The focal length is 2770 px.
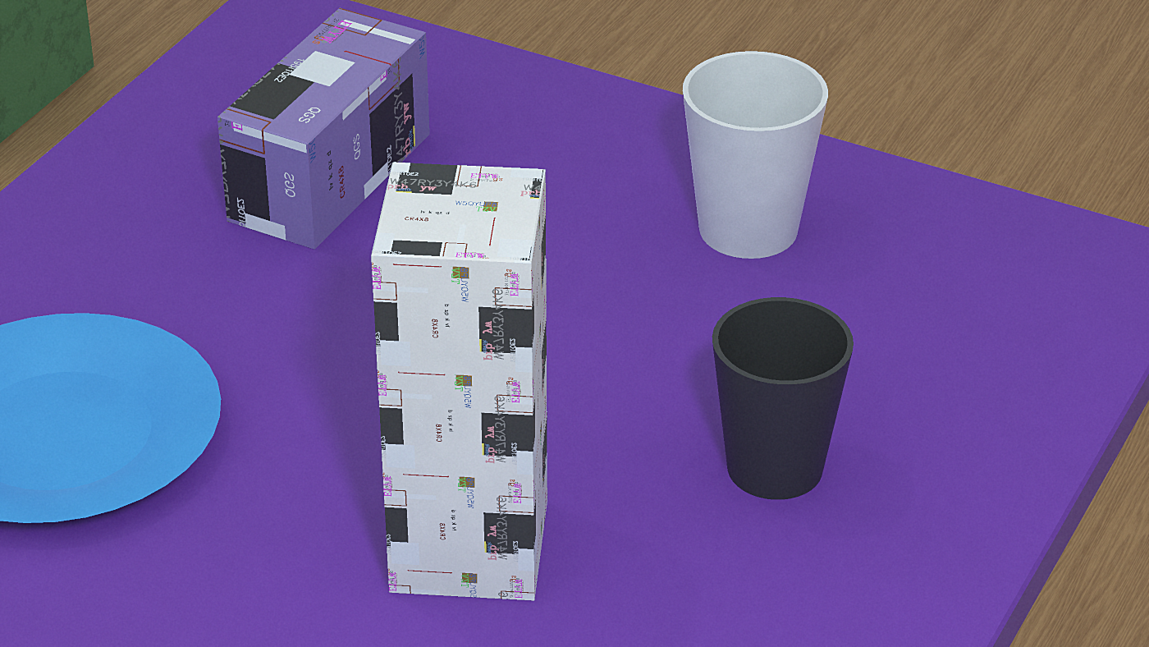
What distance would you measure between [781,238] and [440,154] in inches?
8.68

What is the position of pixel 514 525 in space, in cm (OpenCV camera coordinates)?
(-2.9, 9.6, 131.4)

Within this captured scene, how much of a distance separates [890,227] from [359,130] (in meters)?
0.309

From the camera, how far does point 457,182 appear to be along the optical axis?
4.153 ft

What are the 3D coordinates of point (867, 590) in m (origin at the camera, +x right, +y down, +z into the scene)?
(0.143, 0.130, 1.351)

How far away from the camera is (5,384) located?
1.467m

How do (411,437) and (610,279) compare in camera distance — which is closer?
(411,437)

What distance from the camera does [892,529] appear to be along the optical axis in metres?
1.386

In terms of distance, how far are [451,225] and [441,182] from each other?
1.33 inches

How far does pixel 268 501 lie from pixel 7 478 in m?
0.134

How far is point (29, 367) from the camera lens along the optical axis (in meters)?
1.476

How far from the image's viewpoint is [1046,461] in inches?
56.18

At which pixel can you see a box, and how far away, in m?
[324, 127], 1.539 m

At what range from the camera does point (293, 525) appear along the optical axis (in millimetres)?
1388

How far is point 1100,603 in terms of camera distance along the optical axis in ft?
7.575

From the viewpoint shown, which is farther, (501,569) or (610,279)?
(610,279)

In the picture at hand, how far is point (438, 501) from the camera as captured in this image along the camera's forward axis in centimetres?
130.9

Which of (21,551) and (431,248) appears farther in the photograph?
(21,551)
